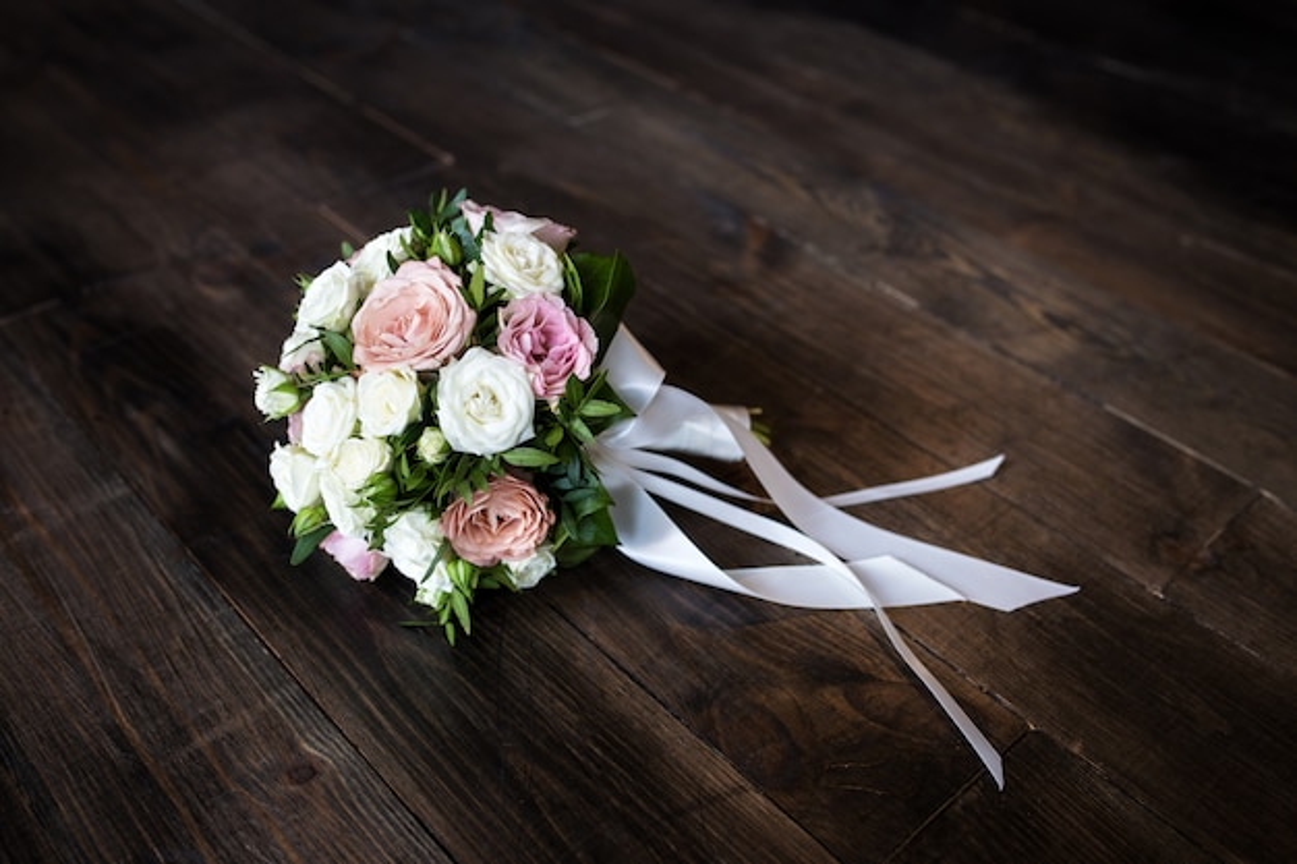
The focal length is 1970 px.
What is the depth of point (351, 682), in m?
1.000
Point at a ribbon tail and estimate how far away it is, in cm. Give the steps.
Location: (887, 541)
Endpoints: (726, 421), (1074, 591)
Size in pixels = sqrt((1074 - 726)**2 + (591 - 421)**2) = 387 px
Physical size ~ 21.4 cm
Distance from the camera = focal length * physical size / size in pixels = 1970 * 21.4 / 387 = 108.9 cm
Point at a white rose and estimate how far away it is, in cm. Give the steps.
Location: (485, 402)
Endpoints: (469, 349), (498, 452)
Size in pixels = sqrt((498 - 469)**2 + (452 - 349)**2) = 107 px
Physical size ~ 5.1 cm
Distance from the camera = focal length * physical size / size in pixels = 1970 * 5.1 / 107 = 93.9 cm
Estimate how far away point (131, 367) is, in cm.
121.7
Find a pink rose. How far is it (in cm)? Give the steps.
Location: (413, 320)
Endpoints: (353, 357), (458, 289)
Size in pixels = sqrt((458 - 353)**2 + (357 - 289)**2) = 125 px
Physical size ~ 6.1 cm
Distance from the camera = focal length * physical size / size in pixels = 1970 * 6.1 / 125 = 96.1 cm
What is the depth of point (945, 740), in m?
0.978
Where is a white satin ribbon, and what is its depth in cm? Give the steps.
Location: (811, 519)
Endpoints: (608, 432), (1068, 593)
Size in pixels = sqrt((1068 - 608)**2 + (593 - 432)**2) = 487 px
Physical size ~ 26.3 cm
Distance from the camera = focal length * physical size / size in pixels = 1970 * 26.3 / 487 = 106.4 cm
